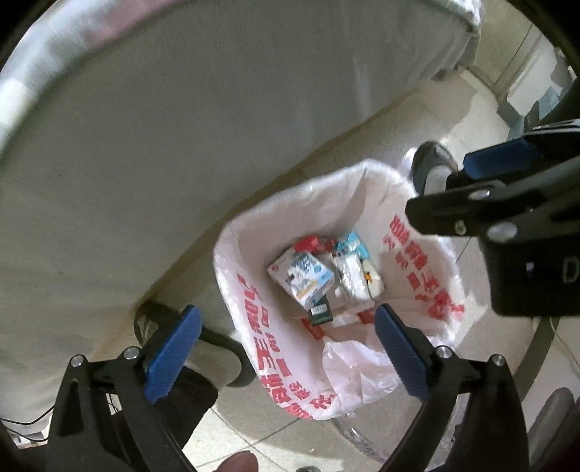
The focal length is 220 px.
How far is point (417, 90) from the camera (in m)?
0.533
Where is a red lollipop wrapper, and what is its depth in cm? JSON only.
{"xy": [312, 243], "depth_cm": 31.7}
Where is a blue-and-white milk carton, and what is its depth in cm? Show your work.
Pixel: (301, 278)
Endpoints: (286, 292), (317, 259)
Size in pixels = √((317 − 286)² + (292 − 259)²) = 45 px
Actual size ≈ 6.7 cm
Distance = focal length × actual size / size in pixels = 220 × 6.7 / 45 = 32.8 cm
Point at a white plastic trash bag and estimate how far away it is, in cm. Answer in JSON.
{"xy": [250, 301], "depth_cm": 22.7}
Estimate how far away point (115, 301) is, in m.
0.180
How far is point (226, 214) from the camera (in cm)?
25.7
